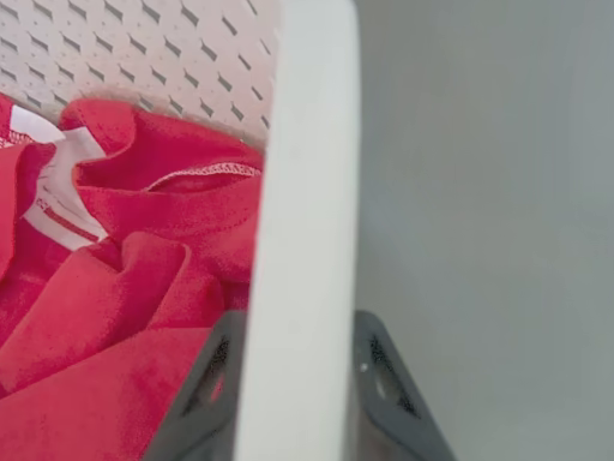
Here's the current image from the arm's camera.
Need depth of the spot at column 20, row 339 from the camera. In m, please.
0.164 metres
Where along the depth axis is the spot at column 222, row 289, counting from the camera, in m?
0.163 metres
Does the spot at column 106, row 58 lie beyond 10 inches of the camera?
Nope
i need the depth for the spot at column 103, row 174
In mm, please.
182 millimetres
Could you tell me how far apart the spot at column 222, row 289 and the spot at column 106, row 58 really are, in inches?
3.0 inches
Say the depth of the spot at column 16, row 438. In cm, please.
14.5 centimetres
